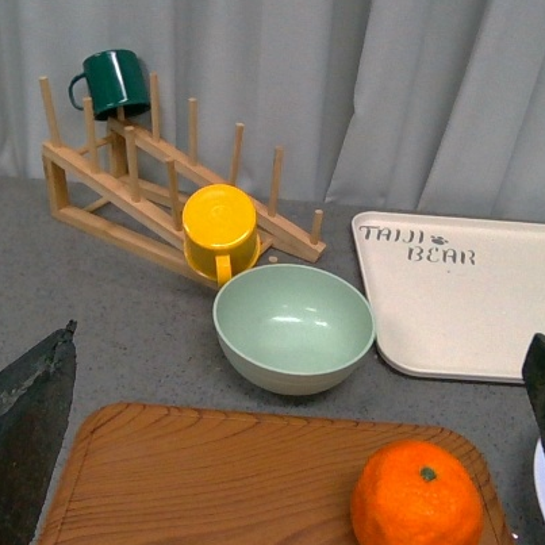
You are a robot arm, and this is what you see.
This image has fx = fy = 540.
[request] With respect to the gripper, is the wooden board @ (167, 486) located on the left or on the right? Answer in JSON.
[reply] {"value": "left"}
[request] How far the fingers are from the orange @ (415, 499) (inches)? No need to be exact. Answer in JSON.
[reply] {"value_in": 10}
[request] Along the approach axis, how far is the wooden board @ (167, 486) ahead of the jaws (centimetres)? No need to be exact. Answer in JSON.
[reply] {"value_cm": 16}
